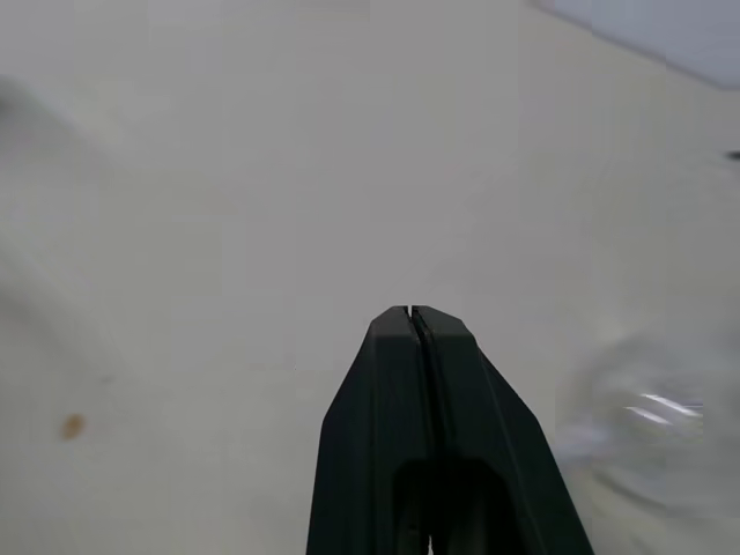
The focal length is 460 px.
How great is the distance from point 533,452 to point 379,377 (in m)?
0.024

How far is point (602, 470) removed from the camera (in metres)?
0.203

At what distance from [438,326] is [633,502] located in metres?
0.181

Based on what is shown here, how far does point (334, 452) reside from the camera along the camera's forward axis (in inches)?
2.42

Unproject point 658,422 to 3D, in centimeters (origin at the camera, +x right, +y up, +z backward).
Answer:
(14.2, -6.9, -21.8)

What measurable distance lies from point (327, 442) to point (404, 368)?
0.016m

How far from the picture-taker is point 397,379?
68 millimetres

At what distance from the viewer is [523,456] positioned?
6.1 centimetres

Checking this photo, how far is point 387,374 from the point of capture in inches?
2.70

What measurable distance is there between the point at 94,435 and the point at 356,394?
0.178 metres

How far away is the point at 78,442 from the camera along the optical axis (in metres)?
0.192

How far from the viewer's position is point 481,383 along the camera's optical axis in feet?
0.222

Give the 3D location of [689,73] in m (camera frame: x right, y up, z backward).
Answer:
(0.301, 0.191, -0.418)

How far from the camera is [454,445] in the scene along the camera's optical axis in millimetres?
60

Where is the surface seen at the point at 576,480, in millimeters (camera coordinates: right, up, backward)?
(94, -89, -200)

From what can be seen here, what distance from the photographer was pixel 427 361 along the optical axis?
0.233ft

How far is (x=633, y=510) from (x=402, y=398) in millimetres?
190
